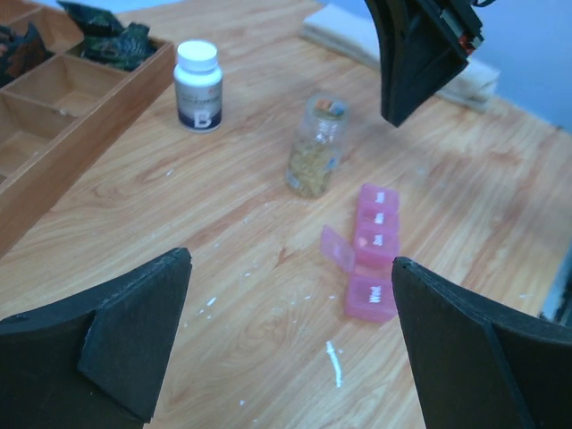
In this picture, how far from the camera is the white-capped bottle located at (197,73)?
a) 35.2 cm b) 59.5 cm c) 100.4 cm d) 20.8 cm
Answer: a
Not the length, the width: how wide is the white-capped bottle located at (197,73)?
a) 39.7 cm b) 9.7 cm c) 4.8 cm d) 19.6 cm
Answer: c
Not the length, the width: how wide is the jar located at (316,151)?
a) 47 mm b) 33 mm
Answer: a
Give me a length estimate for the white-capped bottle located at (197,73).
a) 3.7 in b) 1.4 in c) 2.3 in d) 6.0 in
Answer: a
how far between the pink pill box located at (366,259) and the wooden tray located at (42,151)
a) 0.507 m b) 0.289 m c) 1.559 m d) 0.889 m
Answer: b
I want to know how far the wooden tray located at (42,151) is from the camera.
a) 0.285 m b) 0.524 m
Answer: a
